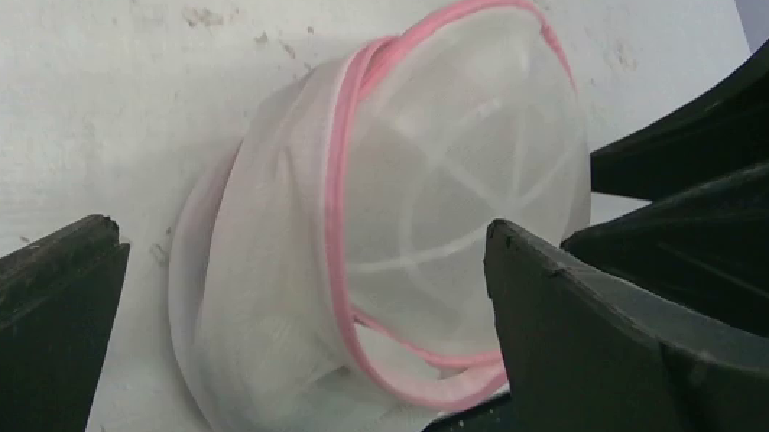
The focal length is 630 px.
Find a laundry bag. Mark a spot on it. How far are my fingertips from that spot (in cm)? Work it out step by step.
Where the fingertips would meet: pixel (300, 230), depth ≈ 14.9 cm
Laundry bag: pixel (336, 343), depth ≈ 19.8 cm
Ahead = object depth − fingertip depth = 19.8 − 14.9 = 4.9 cm
Right of the fingertips ≈ 1.0 cm
Down from the fingertips ≈ 4.1 cm
Distance = √(ahead² + right² + down²) = √(4.9² + 1.0² + 4.1²) = 6.5 cm
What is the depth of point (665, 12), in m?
0.580
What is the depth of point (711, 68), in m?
0.603
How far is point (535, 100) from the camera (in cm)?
23.8
